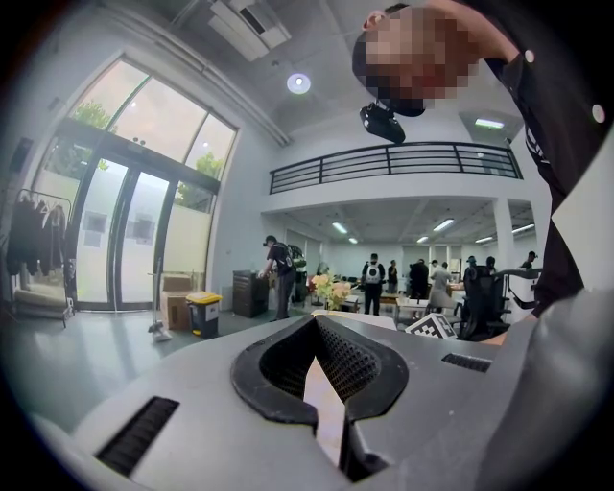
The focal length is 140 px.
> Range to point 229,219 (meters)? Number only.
2.875
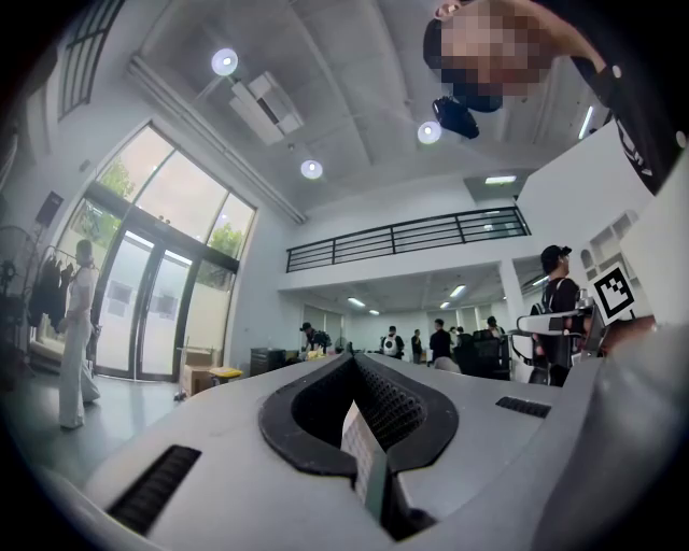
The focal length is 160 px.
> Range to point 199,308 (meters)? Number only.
2.476
